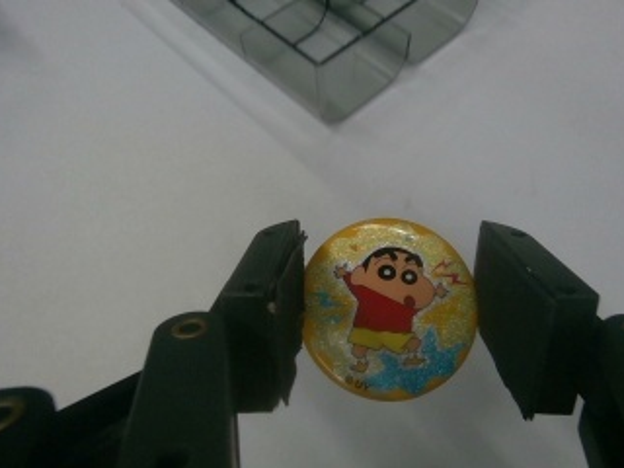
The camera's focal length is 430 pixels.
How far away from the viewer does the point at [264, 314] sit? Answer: 2.8 in
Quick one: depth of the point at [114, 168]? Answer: 8.5 in
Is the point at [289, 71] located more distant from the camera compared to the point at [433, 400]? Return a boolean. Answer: True
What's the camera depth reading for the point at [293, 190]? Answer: 8.0 in
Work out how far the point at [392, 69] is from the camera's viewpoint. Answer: 9.1 in
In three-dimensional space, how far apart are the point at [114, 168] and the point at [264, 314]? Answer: 7.0 in
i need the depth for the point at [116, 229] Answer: 7.9 in
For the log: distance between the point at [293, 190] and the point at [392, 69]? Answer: 3.6 in
